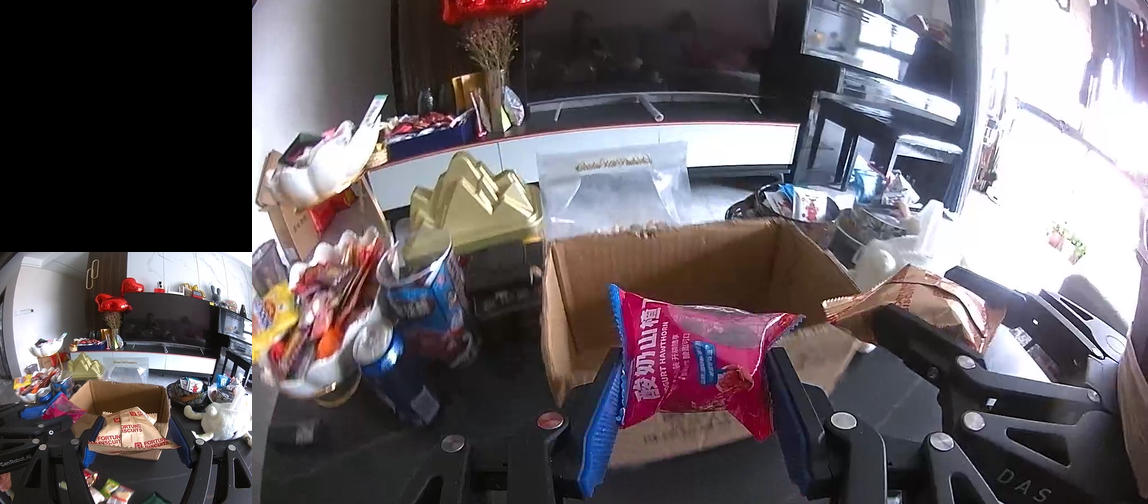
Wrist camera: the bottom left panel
Of the two, the white plush toy located at column 224, row 422 and the pink bag located at column 61, row 407, the one nearest the camera is the pink bag.
Of pixel column 184, row 394 and pixel column 155, row 474, the more distant from the viewpoint is pixel column 184, row 394.
The range from the camera to pixel column 197, row 331 is 134.6 cm.
From the lens, pixel column 164, row 469 is about 23.1 cm away.
